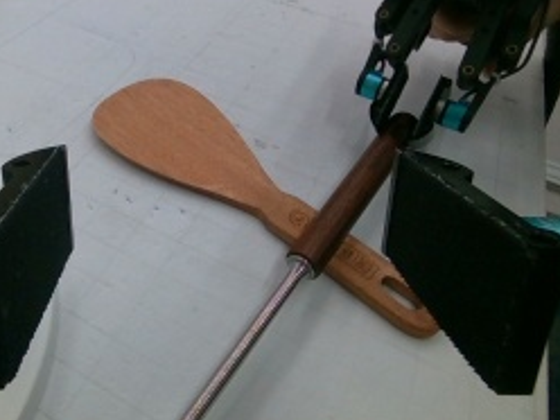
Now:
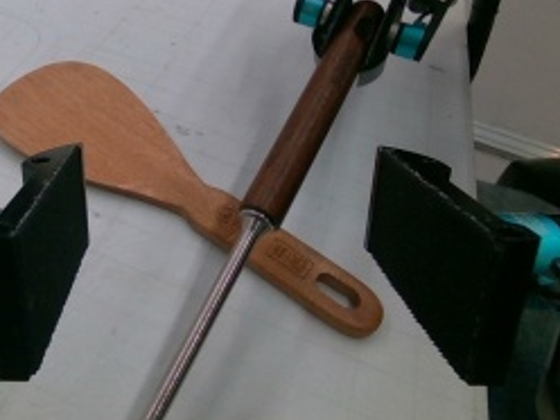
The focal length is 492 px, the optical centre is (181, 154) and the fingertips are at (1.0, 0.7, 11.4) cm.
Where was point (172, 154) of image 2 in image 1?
[251, 163]
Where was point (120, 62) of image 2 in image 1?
[206, 81]
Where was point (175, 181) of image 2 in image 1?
[252, 186]
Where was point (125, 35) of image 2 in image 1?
[209, 57]
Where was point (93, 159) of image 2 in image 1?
[180, 162]
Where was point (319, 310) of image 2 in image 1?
[383, 309]
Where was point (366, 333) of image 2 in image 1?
[428, 333]
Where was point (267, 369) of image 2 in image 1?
[331, 355]
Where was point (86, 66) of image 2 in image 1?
[176, 83]
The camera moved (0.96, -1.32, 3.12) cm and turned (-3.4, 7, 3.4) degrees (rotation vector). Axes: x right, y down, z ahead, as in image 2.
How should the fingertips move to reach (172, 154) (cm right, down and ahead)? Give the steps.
In image 1: (251, 163)
Lens distortion: small
Without the rotation = (251, 163) rotated by (3.4, -7, -3.4) degrees = (190, 131)
Parallax in y = 131 - 154 = -23 px
Pixels from centre = 131 - 154 = -23 px
Depth = (focal length * move down - pixels from centre * move ahead) / parallax = (492 * (-1.32) - (-23) * 3.12) / (-23) = (-649.44 - (-71.76)) / (-23) = -577.68 / (-23) = 25.1 cm
Right of the camera = (x - centre x) * depth / focal length = (172 - 181) * 25.1 / 492 = -0.5 cm
Down from the camera = (y - centre y) * depth / focal length = (154 - 154) * 25.1 / 492 = 0.0 cm
Offset = (right, down, depth) - fingertips = (-0.5, 0.0, 25.1) - (1.0, 0.7, 11.4) = (-1.5, -0.7, 13.7) cm
Between the fingers? no
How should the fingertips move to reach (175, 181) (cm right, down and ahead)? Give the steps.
In image 1: (252, 186)
Lens distortion: small
Without the rotation = (252, 186) rotated by (3.4, -7, -3.4) degrees = (192, 154)
Parallax in y = 154 - 181 = -27 px
Pixels from centre = 154 - 154 = 0 px
Depth = (focal length * move down - pixels from centre * move ahead) / parallax = (492 * (-1.32) - 0 * 3.12) / (-27) = (-649.44 - 0) / (-27) = -649.44 / (-27) = 24.1 cm
Right of the camera = (x - centre x) * depth / focal length = (175 - 181) * 24.1 / 492 = -0.3 cm
Down from the camera = (y - centre y) * depth / focal length = (181 - 154) * 24.1 / 492 = 1.3 cm
Offset = (right, down, depth) - fingertips = (-0.3, 1.3, 24.1) - (1.0, 0.7, 11.4) = (-1.3, 0.6, 12.7) cm
Between the fingers? no
